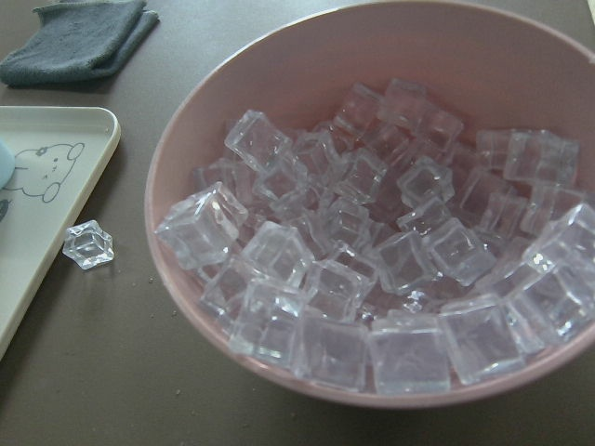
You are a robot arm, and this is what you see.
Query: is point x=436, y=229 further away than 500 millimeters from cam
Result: No.
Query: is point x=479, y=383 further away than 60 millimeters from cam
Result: Yes.
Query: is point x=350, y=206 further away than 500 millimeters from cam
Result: No.
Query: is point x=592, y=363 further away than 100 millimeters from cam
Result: Yes.
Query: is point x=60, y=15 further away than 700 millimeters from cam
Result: No.
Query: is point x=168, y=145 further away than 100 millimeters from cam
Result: Yes.
